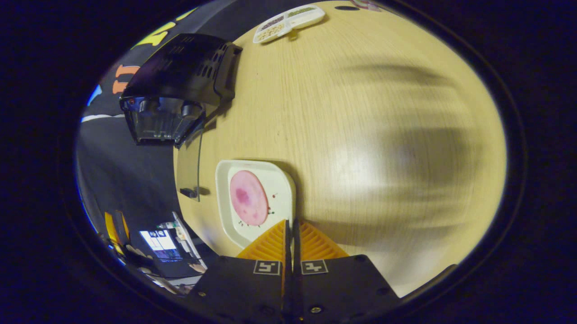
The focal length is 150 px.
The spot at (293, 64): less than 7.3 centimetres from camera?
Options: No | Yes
No
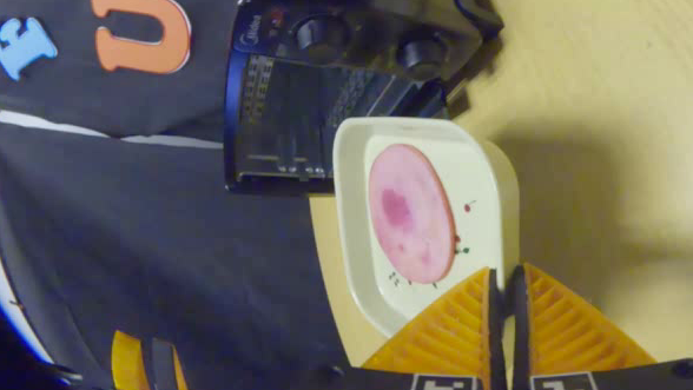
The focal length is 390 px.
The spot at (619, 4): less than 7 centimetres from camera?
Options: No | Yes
No
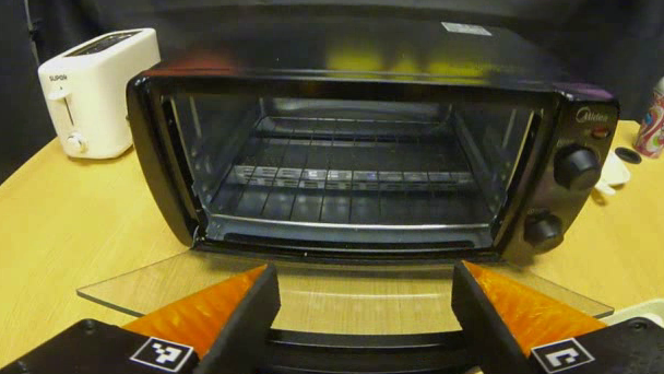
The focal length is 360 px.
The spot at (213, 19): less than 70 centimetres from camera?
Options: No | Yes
Yes
